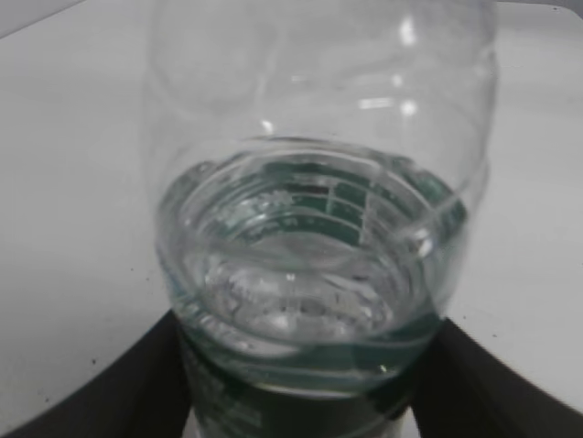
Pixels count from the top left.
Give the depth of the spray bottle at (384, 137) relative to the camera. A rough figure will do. I can't answer that: there isn't a spray bottle in the photo.
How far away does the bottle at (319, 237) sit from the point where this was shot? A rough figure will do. ~8 in.
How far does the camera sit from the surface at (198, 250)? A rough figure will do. ~8 in.
